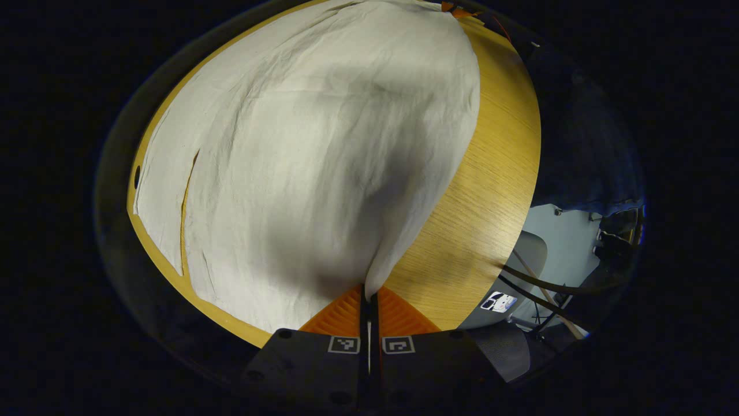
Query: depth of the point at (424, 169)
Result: 12.7 centimetres
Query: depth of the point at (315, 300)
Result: 14.4 centimetres
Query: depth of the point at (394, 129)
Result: 12.4 centimetres
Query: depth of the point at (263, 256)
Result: 13.9 centimetres
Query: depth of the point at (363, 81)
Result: 11.6 centimetres
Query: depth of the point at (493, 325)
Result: 45.1 centimetres
